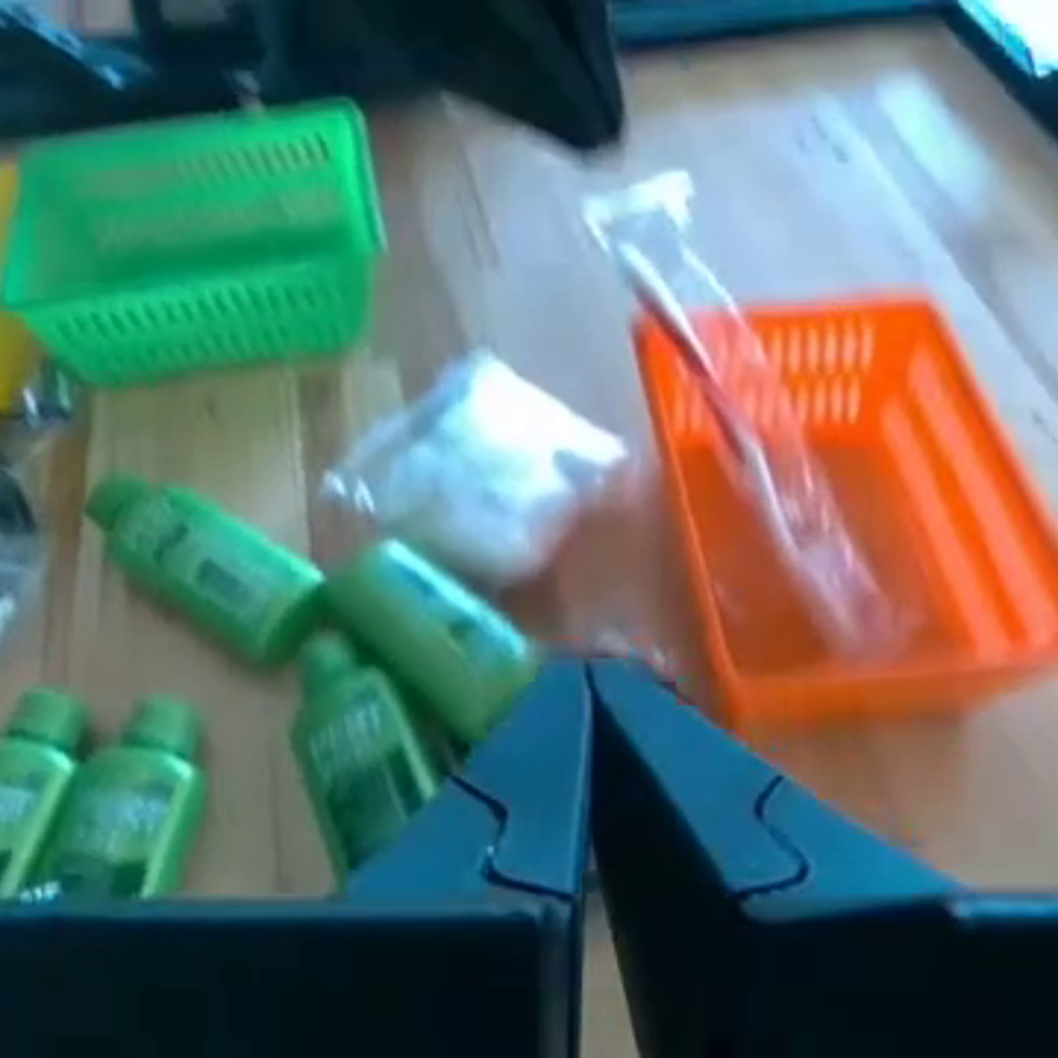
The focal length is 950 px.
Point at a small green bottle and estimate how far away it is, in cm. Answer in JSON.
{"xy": [124, 827], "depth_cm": 27.2}
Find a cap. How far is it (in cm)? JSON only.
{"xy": [48, 721], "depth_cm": 29.4}
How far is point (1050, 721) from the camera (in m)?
0.308
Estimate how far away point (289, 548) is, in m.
0.356
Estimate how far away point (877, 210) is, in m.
0.470
